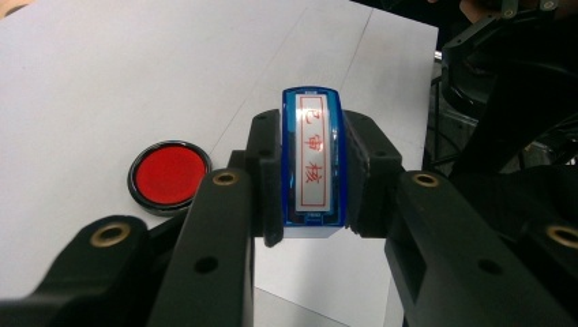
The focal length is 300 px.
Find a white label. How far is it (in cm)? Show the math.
Pixel: (311, 131)
Edge pixels: (313, 94), (313, 210)
Apparent span = 210 − 94 = 116 px
True span ≈ 4.2 cm
Depth = focal length × true span ÷ apparent span = 300 × 4.2 ÷ 116 = 10.9 cm
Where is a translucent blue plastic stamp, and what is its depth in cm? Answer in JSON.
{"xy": [314, 168], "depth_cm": 10.1}
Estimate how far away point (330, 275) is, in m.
0.233
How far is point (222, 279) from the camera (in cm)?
5.0
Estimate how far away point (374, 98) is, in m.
0.351
